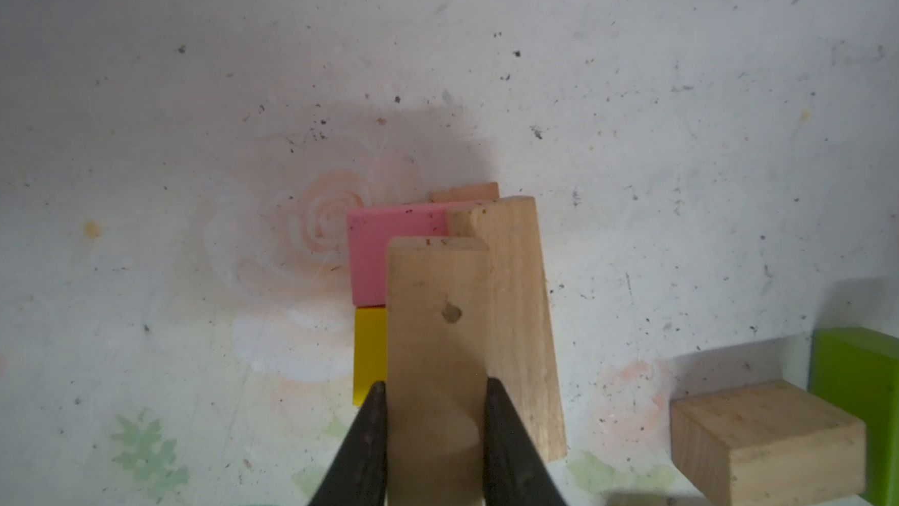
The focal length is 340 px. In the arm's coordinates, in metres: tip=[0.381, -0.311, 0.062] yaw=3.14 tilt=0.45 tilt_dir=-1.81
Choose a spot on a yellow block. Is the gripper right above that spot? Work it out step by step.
Yellow block: pixel (369, 352)
Spot straight below the gripper: (434, 405)
Offset right in the picture ≈ -0.019 m
Offset up in the picture ≈ 0.008 m
Picture right, in the arm's axes = (cos(yaw), sin(yaw)) = (cos(3.14), sin(3.14)) = (-1.000, 0.002)
Picture up, in the arm's axes = (-sin(yaw), cos(yaw)) = (-0.002, -1.000)
Move = offset right * picture right + offset up * picture up = -0.019 * (-1.000, 0.002) + 0.008 * (-0.002, -1.000) = (0.019, -0.008) m
Goal = tip + move = (0.381, -0.311) + (0.019, -0.008) = (0.400, -0.319) m
Length of the move = sqrt(0.019^2 + (-0.008)^2) = 0.021 m
Lined up (within 0.02 m)? 0.021 >= 0.02, so no
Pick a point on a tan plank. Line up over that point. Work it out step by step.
Tan plank: pixel (516, 326)
Spot straight below the gripper: (434, 405)
Offset right in the picture ≈ 0.025 m
Offset up in the picture ≈ 0.018 m
Picture right, in the arm's axes = (cos(yaw), sin(yaw)) = (cos(3.14), sin(3.14)) = (-1.000, 0.002)
Picture up, in the arm's axes = (-sin(yaw), cos(yaw)) = (-0.002, -1.000)
Move = offset right * picture right + offset up * picture up = 0.025 * (-1.000, 0.002) + 0.018 * (-0.002, -1.000) = (-0.025, -0.018) m
Goal = tip + move = (0.381, -0.311) + (-0.025, -0.018) = (0.356, -0.329) m
Length of the move = sqrt((-0.025)^2 + (-0.018)^2) = 0.031 m
Lined up before the move (within 0.02 m)? 0.031 >= 0.02, so no
